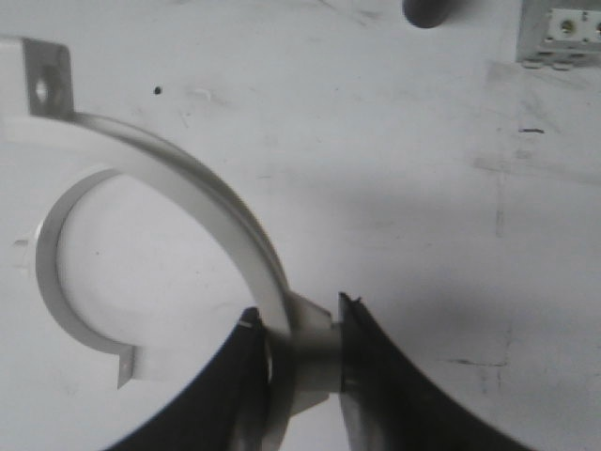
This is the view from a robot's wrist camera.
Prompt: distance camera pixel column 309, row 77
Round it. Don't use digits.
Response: twenty-nine centimetres

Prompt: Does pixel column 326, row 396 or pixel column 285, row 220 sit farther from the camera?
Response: pixel column 285, row 220

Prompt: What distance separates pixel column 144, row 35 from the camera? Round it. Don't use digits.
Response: thirty centimetres

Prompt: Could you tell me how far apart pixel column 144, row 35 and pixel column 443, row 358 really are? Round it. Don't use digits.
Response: twenty-eight centimetres

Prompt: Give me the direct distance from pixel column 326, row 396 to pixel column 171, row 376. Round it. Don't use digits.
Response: twenty-one centimetres

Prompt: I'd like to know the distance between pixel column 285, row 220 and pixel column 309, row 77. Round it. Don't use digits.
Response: nine centimetres

